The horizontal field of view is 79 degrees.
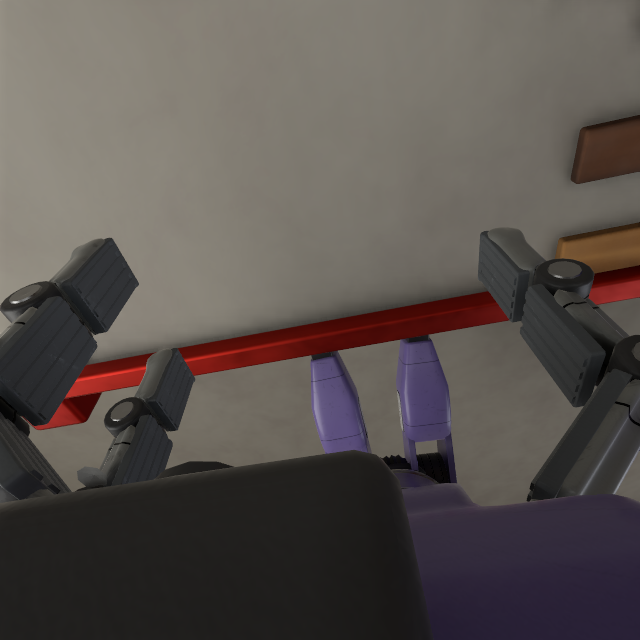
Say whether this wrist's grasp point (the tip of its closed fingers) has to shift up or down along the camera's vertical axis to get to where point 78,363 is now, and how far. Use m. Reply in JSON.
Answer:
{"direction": "down", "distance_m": 0.025}

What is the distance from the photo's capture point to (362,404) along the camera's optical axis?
67.91 inches

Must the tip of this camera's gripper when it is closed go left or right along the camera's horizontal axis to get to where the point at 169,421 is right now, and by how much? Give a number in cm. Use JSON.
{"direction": "left", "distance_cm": 5.7}

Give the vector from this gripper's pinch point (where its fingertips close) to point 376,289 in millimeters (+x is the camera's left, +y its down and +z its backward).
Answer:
(-62, -19, -253)

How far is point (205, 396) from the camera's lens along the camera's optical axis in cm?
165.3

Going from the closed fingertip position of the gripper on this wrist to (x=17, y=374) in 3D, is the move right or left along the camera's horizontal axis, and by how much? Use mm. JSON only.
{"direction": "left", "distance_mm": 69}

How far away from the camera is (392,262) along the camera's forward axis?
38.8cm

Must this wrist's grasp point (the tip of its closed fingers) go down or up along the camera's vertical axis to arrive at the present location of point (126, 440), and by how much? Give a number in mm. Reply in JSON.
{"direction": "down", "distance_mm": 55}

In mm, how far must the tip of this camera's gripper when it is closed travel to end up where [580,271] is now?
88

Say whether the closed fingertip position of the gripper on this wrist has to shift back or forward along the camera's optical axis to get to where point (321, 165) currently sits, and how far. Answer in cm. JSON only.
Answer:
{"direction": "forward", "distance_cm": 17.3}

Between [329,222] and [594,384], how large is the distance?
29.0 centimetres

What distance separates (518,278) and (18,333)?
138 millimetres

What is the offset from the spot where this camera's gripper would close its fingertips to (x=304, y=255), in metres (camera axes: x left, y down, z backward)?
(0.012, -0.050, -0.225)

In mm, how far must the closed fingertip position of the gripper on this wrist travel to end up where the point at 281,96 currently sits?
212

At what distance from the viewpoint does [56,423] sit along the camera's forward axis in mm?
598

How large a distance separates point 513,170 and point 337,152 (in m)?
0.154

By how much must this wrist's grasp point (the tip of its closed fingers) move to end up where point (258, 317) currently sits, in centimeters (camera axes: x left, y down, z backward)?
(6.4, 1.0, -27.0)

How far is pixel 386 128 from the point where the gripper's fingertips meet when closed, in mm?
219

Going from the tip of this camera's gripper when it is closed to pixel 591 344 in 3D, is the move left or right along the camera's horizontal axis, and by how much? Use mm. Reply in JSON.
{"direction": "right", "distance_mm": 67}

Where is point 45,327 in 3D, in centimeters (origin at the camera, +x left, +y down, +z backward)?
(7.2, 0.2, -10.1)
